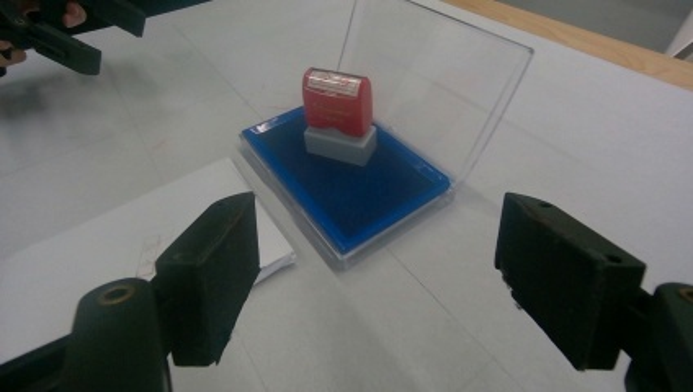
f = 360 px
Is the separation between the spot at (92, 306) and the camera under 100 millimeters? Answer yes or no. yes
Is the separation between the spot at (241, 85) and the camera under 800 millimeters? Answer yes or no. yes
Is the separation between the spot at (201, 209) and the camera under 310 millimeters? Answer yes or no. yes
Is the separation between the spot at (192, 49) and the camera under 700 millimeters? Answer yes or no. yes
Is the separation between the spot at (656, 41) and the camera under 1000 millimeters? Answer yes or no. no
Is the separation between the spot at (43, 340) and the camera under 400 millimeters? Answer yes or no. yes
